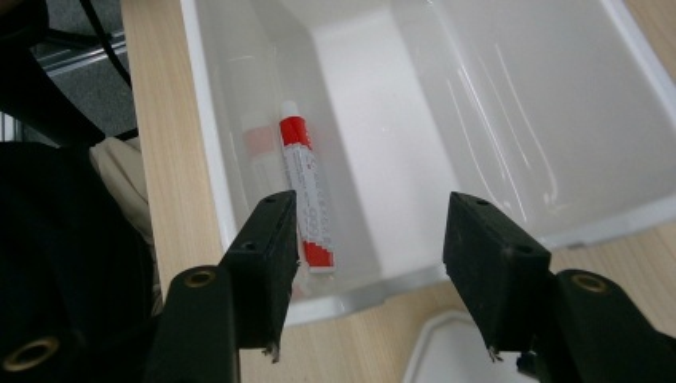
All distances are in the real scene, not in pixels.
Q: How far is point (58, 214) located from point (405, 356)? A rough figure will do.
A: around 13 inches
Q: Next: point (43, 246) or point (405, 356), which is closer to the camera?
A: point (405, 356)
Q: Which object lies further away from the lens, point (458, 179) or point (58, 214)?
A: point (58, 214)
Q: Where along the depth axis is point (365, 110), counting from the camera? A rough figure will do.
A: around 11 inches
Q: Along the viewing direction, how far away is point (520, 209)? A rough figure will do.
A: around 10 inches
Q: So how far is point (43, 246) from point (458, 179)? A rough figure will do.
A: around 14 inches
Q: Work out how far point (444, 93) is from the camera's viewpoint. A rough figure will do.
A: around 11 inches
